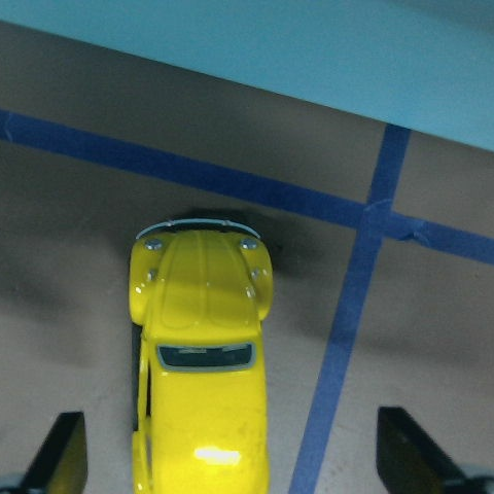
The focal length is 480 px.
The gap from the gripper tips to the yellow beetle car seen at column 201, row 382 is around 2.7 centimetres.
